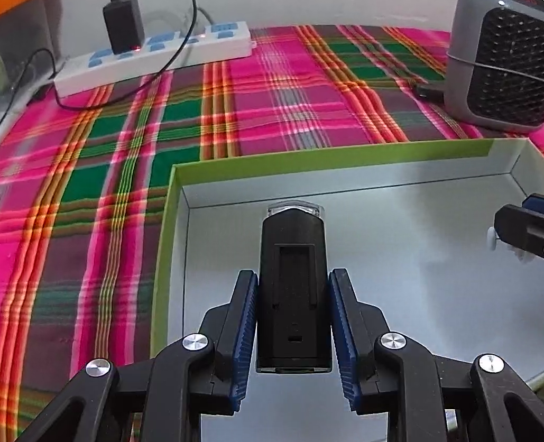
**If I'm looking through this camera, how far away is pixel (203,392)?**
around 67 mm

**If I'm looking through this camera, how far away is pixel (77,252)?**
around 178 mm

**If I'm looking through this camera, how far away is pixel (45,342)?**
around 140 mm

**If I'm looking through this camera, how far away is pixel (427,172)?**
around 189 mm

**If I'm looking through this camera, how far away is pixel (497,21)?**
around 165 mm

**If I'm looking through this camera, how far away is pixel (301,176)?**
around 182 mm

